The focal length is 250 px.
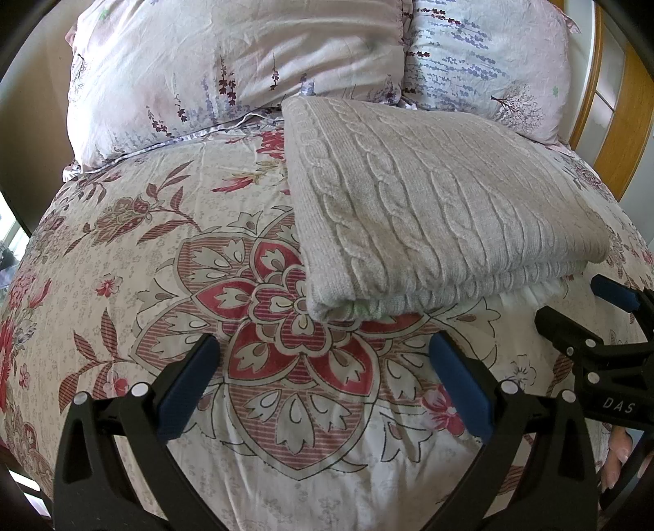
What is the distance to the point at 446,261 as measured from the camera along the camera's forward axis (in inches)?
3.99

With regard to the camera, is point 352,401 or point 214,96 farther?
point 214,96

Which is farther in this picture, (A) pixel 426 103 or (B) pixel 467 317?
(A) pixel 426 103

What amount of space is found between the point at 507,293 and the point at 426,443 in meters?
0.101

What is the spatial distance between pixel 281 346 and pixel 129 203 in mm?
219

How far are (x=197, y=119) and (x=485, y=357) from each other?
1.186 feet

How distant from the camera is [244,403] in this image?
95 mm

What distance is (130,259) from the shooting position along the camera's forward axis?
0.146 metres

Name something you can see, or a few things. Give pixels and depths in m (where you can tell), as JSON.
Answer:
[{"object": "wooden headboard", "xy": [613, 123]}, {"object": "floral bedspread", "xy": [143, 253], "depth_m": 0.149}, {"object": "grey cable-knit sweater", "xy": [429, 204]}]

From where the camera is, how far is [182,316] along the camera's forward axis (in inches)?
4.75

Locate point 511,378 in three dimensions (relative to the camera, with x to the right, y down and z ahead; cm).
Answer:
(9.5, 5.7, 9.3)

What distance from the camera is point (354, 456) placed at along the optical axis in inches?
3.17

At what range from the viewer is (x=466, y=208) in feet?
0.349

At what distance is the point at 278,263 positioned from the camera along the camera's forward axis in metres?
0.140

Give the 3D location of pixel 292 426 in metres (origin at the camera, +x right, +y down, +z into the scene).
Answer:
(-0.014, 0.067, 0.089)

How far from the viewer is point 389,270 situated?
98 millimetres

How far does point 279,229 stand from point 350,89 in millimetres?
222

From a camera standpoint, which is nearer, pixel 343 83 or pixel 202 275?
pixel 202 275
